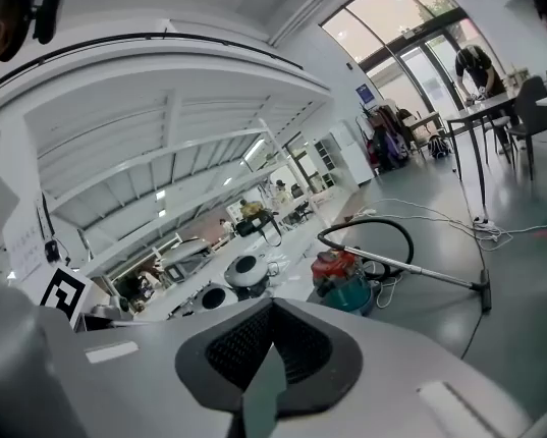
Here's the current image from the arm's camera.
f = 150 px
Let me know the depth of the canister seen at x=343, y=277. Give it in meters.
It's about 0.759 meters away.

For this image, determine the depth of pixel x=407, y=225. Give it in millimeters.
Estimated at 1239 millimeters.

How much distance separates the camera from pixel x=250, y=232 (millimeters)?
Close to 1239 millimeters.

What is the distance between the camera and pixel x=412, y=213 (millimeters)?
The depth is 1340 millimeters.

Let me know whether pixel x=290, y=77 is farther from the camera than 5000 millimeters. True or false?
false

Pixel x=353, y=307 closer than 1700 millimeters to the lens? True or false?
true

